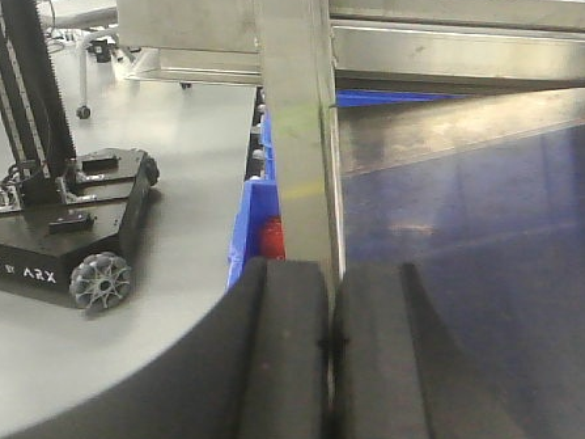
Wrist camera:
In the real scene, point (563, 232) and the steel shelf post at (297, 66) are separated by 11.1 in, point to point.
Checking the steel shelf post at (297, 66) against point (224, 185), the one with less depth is the steel shelf post at (297, 66).
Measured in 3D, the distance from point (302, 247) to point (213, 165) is 73.1 in.
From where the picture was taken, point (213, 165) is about 92.7 in away.
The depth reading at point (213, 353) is 3.4 in.
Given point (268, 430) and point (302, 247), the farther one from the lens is point (302, 247).
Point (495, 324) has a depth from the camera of 12.5 in.
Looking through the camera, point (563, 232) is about 14.8 in away.
